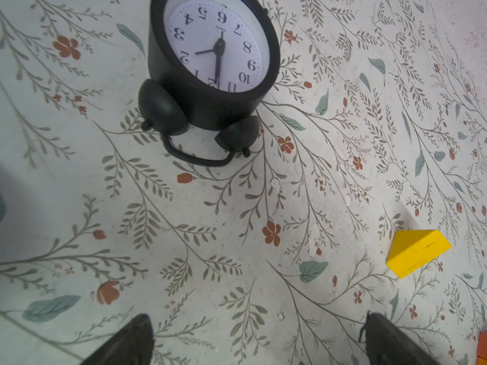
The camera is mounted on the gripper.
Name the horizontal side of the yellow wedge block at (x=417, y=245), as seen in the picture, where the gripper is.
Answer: Left
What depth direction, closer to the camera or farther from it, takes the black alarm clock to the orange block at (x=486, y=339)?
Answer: Farther
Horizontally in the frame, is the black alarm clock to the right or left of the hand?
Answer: Left
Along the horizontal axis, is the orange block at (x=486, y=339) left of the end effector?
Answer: No
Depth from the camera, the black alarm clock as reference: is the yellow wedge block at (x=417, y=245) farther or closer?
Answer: Farther
